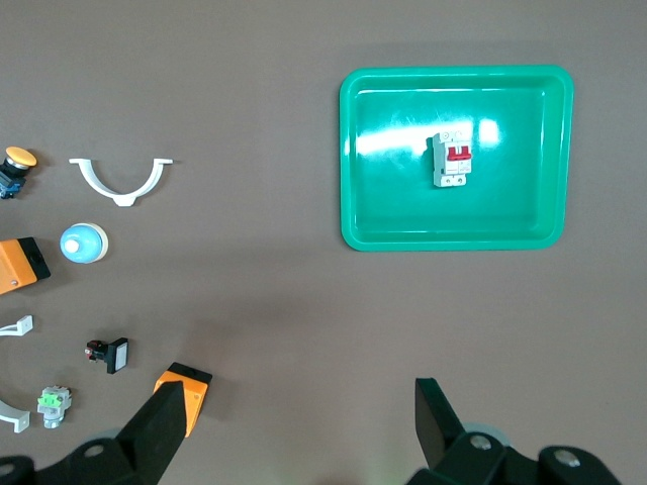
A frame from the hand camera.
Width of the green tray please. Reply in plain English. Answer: 33.3 centimetres
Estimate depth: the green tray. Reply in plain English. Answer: Maybe 58.0 centimetres.
